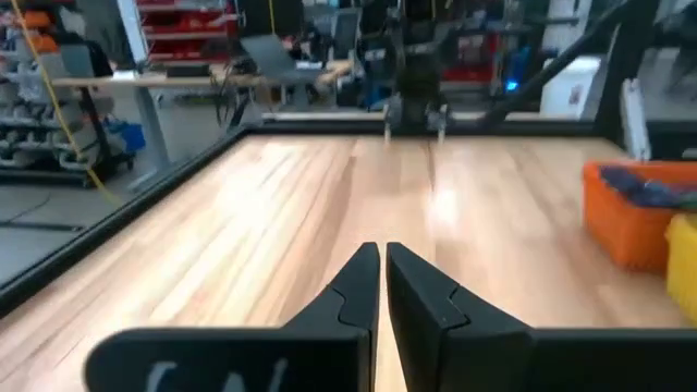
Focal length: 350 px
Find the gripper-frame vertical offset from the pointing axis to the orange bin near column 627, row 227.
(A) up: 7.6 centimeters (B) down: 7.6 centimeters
B
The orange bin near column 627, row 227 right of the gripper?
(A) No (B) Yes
B
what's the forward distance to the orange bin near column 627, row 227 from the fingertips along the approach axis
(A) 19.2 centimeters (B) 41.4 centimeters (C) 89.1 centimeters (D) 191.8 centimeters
A
